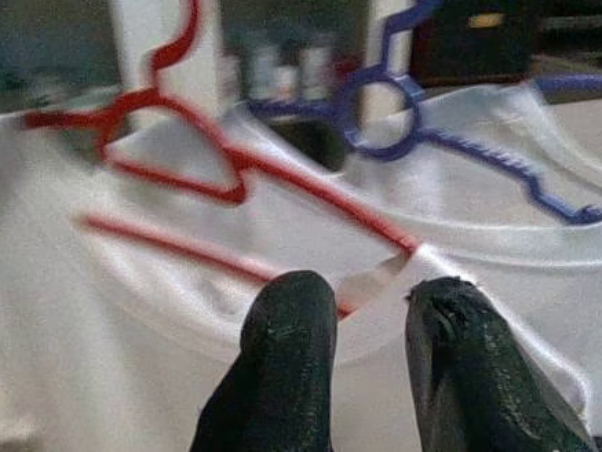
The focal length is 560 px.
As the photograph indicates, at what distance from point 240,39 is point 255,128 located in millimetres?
634

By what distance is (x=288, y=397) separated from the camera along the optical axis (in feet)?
0.219

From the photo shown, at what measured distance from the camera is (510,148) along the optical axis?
0.354m

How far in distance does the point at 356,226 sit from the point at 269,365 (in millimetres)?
203

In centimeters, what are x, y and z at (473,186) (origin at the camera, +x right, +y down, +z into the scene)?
(11.3, -2.5, 35.8)

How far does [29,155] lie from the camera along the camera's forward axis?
0.963ft

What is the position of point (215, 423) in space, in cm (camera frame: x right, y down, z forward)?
(-1.0, 2.4, 6.7)

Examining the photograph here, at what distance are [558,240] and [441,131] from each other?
106 mm

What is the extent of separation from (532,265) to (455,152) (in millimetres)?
98

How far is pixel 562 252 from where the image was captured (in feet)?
0.887

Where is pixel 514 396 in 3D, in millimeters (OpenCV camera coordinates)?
(26, 20, 64)

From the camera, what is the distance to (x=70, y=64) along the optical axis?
34.51 inches

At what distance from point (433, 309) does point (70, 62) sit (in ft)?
3.001

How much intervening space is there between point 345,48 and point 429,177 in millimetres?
613

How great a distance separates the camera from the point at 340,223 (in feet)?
0.914

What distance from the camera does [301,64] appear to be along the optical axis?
91.6 cm

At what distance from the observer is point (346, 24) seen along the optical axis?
893mm

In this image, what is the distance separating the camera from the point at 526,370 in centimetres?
6.8
